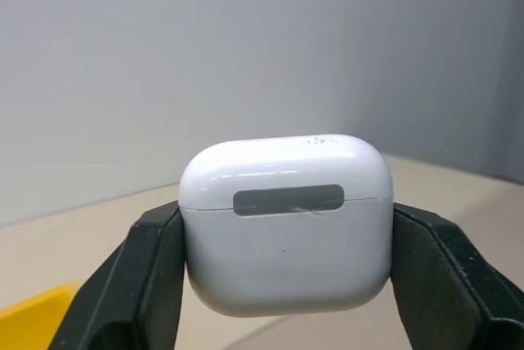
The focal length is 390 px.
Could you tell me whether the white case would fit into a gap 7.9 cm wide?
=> Yep.
